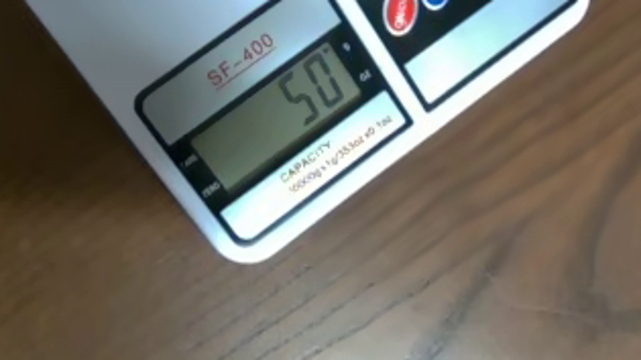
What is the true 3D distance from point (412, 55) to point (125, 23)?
Roughly 3.4in

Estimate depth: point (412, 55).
Roughly 8.3in

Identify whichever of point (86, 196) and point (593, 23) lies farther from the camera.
Point (593, 23)

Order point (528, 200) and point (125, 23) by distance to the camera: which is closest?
Point (125, 23)

